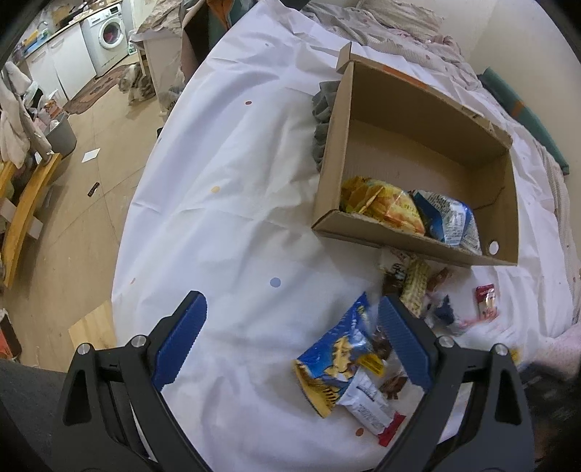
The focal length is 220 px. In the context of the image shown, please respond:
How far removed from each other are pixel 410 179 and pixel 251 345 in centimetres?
29.3

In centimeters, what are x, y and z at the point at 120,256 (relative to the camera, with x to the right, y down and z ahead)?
(-20.9, 2.9, 21.2)

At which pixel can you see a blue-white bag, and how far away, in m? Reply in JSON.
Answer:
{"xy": [450, 222], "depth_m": 0.216}

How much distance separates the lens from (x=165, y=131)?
10.29 inches

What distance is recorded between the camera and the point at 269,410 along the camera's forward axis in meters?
0.157

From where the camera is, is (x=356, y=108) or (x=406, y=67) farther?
(x=406, y=67)

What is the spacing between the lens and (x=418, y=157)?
29.2 centimetres

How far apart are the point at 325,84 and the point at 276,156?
0.179 meters

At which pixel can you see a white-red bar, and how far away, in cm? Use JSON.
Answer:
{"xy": [370, 407], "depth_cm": 14.6}

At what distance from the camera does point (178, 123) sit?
0.866 ft

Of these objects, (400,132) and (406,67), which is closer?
(400,132)

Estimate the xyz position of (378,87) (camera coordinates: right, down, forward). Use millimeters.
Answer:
(105, -176, 215)

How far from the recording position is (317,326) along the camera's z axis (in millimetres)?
208

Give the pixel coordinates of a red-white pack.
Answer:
(487, 301)

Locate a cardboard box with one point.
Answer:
(505, 203)

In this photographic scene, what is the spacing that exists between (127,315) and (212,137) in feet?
0.840

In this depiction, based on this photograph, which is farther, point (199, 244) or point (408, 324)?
point (199, 244)

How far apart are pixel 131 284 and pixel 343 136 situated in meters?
0.266

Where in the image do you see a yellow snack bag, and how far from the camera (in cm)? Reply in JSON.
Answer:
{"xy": [381, 203], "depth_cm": 19.8}

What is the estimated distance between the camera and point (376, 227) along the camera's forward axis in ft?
0.575

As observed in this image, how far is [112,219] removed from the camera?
735 millimetres

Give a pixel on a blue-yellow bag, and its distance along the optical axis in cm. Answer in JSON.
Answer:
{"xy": [338, 359], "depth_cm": 16.1}

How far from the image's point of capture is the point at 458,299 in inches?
9.47
